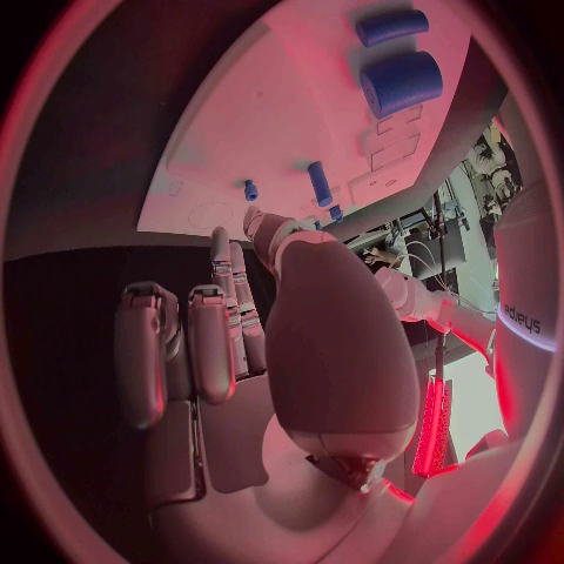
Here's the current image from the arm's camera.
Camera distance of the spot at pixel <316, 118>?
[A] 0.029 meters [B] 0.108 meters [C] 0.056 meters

[B] 0.108 meters

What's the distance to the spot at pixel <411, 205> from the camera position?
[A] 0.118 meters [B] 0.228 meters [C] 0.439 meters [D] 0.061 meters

[C] 0.439 meters

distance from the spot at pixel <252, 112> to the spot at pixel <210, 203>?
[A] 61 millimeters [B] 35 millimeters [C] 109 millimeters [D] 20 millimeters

[C] 109 millimeters

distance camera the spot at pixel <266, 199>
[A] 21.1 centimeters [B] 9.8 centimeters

[A] 21.1 centimeters

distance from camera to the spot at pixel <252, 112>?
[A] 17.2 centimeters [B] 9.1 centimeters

[B] 9.1 centimeters

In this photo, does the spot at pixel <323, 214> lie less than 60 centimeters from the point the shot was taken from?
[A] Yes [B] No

[A] Yes

